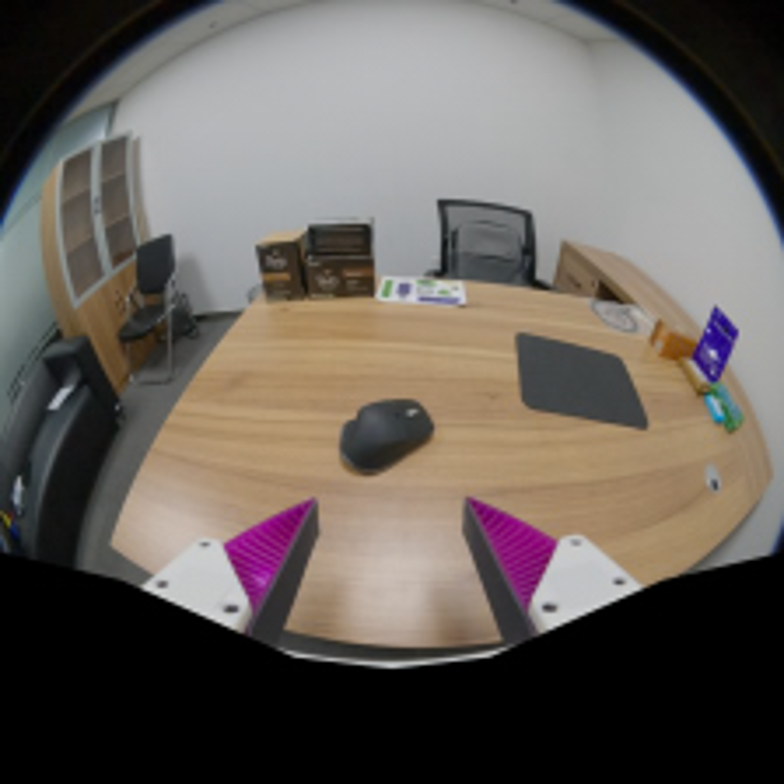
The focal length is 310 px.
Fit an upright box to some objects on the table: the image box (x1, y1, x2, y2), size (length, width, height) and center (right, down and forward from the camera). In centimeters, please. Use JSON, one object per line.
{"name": "black computer mouse", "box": [340, 399, 434, 472], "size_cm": [11.2, 6.2, 4.6], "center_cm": [-0.5, 4.9, 35.2]}

